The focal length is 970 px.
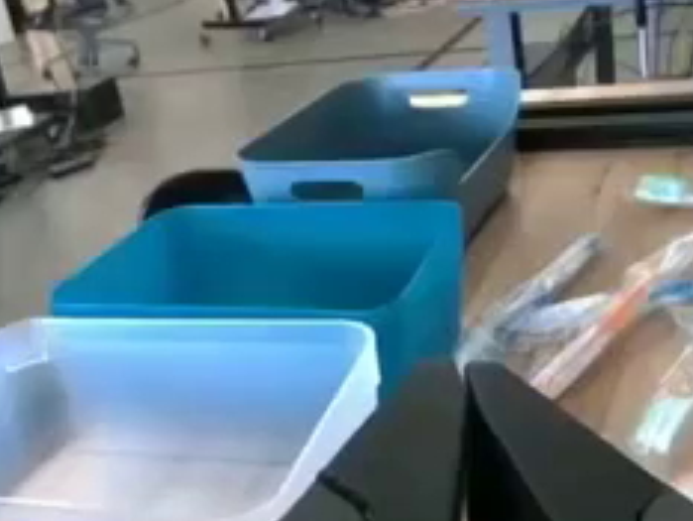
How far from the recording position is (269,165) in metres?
0.587

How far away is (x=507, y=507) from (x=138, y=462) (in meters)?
0.391

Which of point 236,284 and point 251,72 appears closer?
point 236,284

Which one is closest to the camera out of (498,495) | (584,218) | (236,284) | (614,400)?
(498,495)

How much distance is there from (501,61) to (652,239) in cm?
137.7

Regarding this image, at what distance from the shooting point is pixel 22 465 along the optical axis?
1.482 ft

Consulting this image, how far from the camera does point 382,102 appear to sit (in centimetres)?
75.9

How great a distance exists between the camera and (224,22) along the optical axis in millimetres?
5495

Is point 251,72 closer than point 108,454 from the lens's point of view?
No

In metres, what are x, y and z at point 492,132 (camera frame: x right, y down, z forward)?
(0.109, -0.096, 0.721)

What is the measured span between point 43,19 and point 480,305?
5134 mm

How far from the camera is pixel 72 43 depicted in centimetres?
556.4

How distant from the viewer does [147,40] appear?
223.78 inches

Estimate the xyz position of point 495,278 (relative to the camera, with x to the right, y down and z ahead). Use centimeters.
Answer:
(8.8, 1.0, 57.2)

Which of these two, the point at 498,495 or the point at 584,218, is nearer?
the point at 498,495

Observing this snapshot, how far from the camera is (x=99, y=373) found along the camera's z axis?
44.9 centimetres

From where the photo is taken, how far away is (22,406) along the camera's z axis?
0.453 m

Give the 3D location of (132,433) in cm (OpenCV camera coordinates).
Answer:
(-10.0, 8.1, 45.6)

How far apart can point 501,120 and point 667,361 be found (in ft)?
0.994

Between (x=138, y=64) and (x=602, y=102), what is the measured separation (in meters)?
4.941

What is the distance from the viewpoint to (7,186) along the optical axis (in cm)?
419.7

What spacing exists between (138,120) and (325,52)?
102.1cm

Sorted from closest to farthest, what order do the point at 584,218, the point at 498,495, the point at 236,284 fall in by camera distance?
the point at 498,495
the point at 236,284
the point at 584,218
